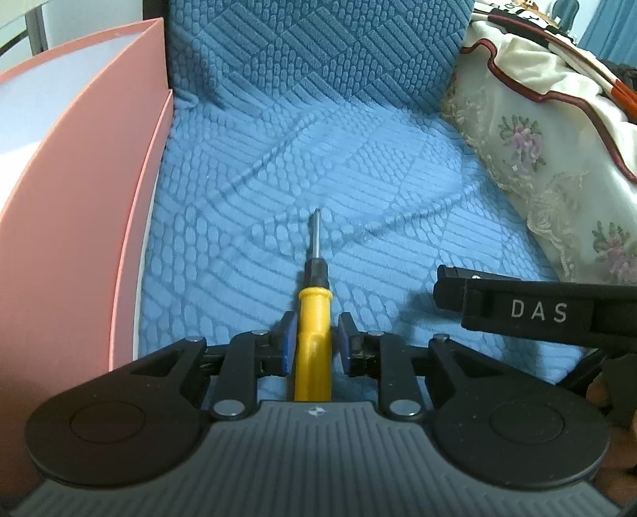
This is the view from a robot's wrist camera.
**Question:** What depth does the camera see the pink box seen at 80,223 at in cm?
**Answer:** 9.9

**Question:** does the camera sit more than 18cm from pixel 84,280
**Answer:** No

**Question:** how far away is the screwdriver seen at 313,318 from the pink box seen at 80,223
Answer in cm.
**Answer:** 12.2

